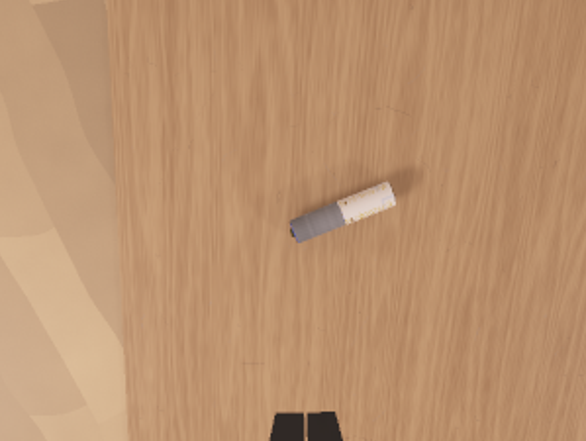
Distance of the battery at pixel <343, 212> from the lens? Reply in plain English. About 0.205 m.
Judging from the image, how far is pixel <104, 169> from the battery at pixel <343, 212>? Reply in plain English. Around 0.101 m, point to point.
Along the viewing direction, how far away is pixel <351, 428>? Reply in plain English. Depth: 0.232 m.
